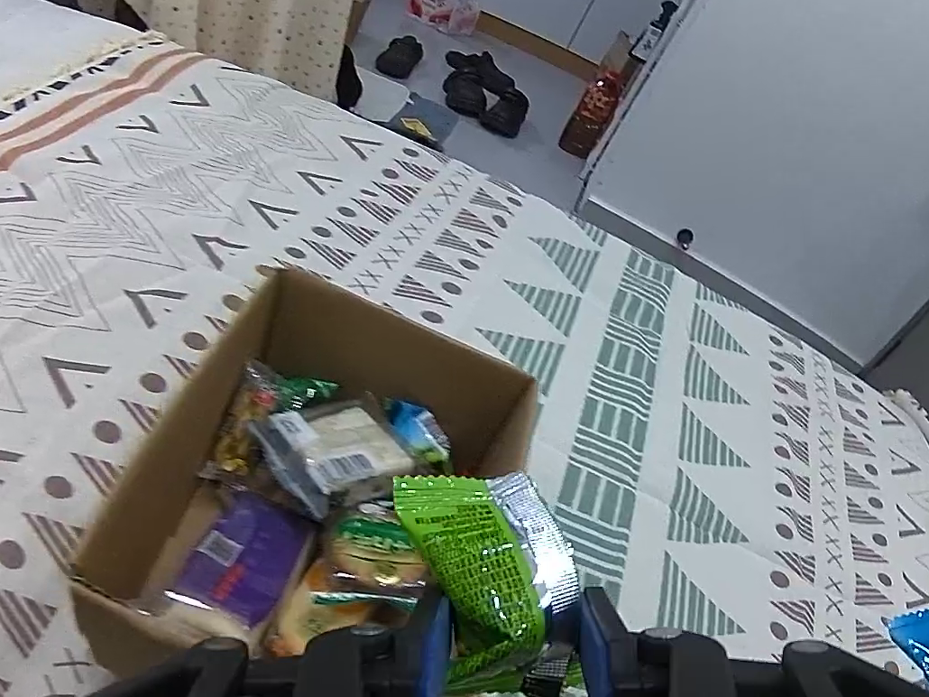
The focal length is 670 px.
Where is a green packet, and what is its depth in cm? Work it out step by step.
Position in the image: (488, 562)
Edges: (468, 478), (532, 696)
Span in the image = √((532 - 468)² + (696 - 478)²) = 227 px
Physical span ≈ 5.2 cm
Distance from the camera = focal length × physical span / span in the image = 670 × 5.2 / 227 = 15.3 cm
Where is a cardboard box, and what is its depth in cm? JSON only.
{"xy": [308, 472], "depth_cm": 29.1}
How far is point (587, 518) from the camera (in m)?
0.430
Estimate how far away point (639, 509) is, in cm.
45.2
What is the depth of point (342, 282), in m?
0.488
